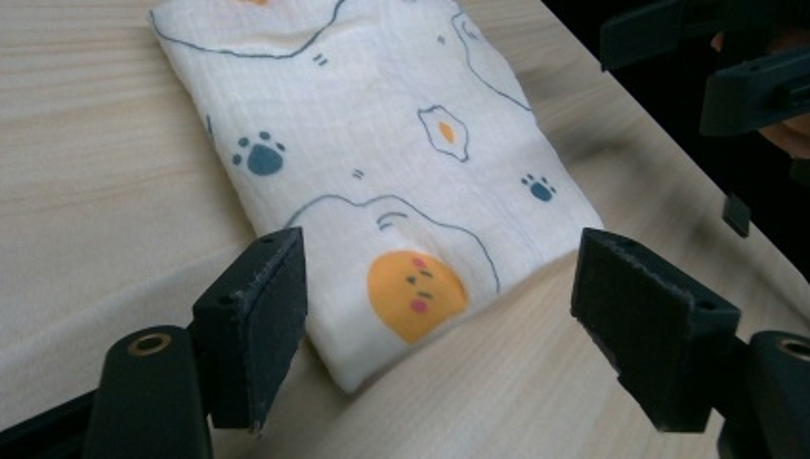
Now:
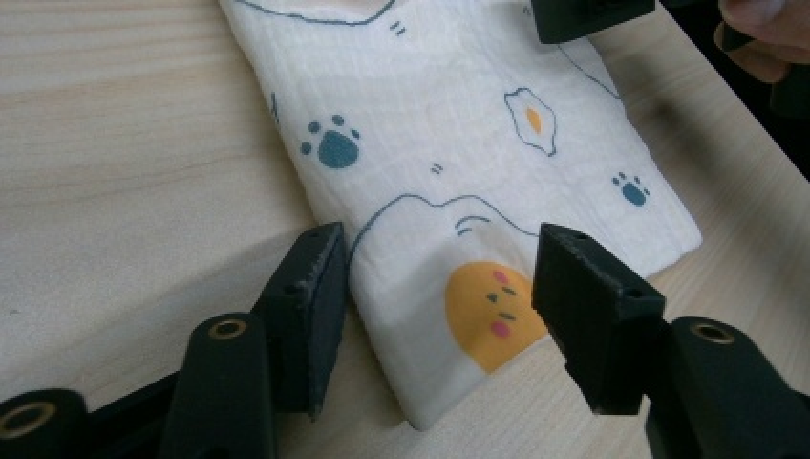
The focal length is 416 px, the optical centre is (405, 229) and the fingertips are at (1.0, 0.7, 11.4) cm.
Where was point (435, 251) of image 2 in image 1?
[357, 242]
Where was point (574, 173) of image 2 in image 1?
[485, 175]
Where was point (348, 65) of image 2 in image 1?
[275, 91]
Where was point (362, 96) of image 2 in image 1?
[287, 116]
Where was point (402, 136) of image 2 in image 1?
[324, 148]
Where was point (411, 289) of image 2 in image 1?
[334, 273]
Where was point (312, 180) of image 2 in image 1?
[242, 186]
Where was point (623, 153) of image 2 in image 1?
[532, 158]
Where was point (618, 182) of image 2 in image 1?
[526, 182]
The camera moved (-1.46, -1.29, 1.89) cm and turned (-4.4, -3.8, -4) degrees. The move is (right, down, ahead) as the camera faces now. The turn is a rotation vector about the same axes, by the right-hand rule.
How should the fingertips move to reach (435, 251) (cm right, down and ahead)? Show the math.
Same point in image 1: (357, 242)
Lens distortion: small
With the camera's turn undone = (357, 242) rotated by (4.4, 3.8, 4) degrees = (385, 208)
Shift in x = 385 - 435 = -50 px
Pixels from centre = 385 - 405 = -20 px
Depth = (focal length × move right - pixels from centre × move ahead) / shift = (416 × (-1.46) - (-20) × 1.89) / (-50) = (-607.36 - (-37.8)) / (-50) = -569.56 / (-50) = 11.4 cm
Right of the camera = (x - centre x) × depth / focal length = (435 - 405) × 11.4 / 416 = 0.8 cm
Down from the camera = (y - centre y) × depth / focal length = (251 - 229) × 11.4 / 416 = 0.6 cm
From the fingertips = (right, down, depth) - fingertips = (0.8, 0.6, 11.4) - (1.0, 0.7, 11.4) = (-0.2, -0.1, 0.0) cm
Between the fingers? yes
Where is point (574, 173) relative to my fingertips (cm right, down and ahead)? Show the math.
Same point in image 1: (485, 175)
Lens distortion: small
With the camera's turn undone = (485, 175) rotated by (4.4, 3.8, 4) degrees = (520, 148)
Shift in x = 520 - 574 = -54 px
Pixels from centre = 520 - 405 = 115 px
Depth = (focal length × move right - pixels from centre × move ahead) / shift = (416 × (-1.46) - 115 × 1.89) / (-54) = (-607.36 - 217.35) / (-54) = -824.71 / (-54) = 15.3 cm
Right of the camera = (x - centre x) × depth / focal length = (574 - 405) × 15.3 / 416 = 6.2 cm
Down from the camera = (y - centre y) × depth / focal length = (173 - 229) × 15.3 / 416 = -2.1 cm
From the fingertips = (right, down, depth) - fingertips = (6.2, -2.1, 15.3) - (1.0, 0.7, 11.4) = (5.2, -2.8, 3.9) cm
Between the fingers? no
